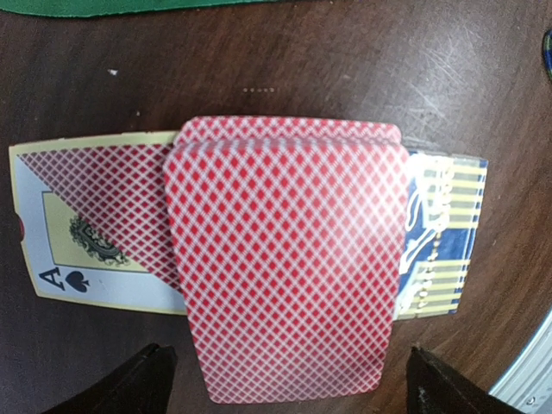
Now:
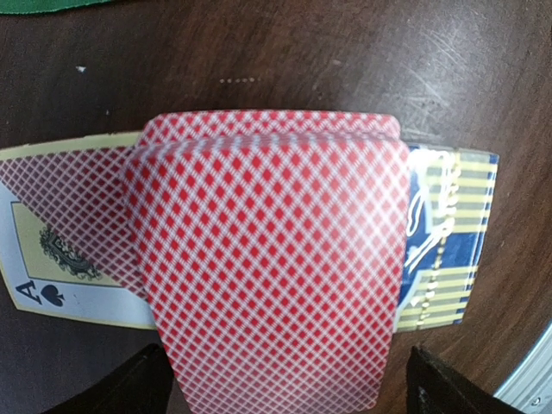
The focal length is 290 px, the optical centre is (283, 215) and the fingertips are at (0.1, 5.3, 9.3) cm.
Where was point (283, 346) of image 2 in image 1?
[292, 332]
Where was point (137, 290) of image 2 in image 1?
[163, 275]
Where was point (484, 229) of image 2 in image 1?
[475, 226]
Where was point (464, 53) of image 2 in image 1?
[459, 69]
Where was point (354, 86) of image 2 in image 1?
[362, 98]
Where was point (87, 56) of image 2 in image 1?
[119, 61]
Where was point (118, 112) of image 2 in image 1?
[148, 114]
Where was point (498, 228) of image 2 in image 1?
[490, 228]
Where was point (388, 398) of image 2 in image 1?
[388, 391]
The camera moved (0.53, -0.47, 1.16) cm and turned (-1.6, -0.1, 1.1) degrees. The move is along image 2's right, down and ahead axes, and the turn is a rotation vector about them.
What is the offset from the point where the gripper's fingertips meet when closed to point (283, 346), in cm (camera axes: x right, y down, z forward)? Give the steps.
Same point in image 1: (292, 332)
Lens distortion: too large to triangulate
Depth ~ 7.2 cm
Right of the camera ~ 0.0 cm
Down from the camera ~ 3.5 cm
From the fingertips = (right, down, depth) - fingertips = (0.0, 3.5, 7.2) - (0.1, 5.3, 9.3) = (-0.1, -1.8, -2.1) cm
If I closed now, would that point be between the fingertips? no
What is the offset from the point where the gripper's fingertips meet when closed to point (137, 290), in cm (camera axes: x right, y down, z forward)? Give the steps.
Same point in image 1: (163, 275)
Lens distortion: too large to triangulate
Depth ~ 8.1 cm
Right of the camera ~ -4.6 cm
Down from the camera ~ 2.3 cm
From the fingertips = (right, down, depth) - fingertips = (-4.6, 2.3, 8.1) - (0.1, 5.3, 9.3) = (-4.7, -3.0, -1.2) cm
If I closed now, would that point be between the fingertips? no
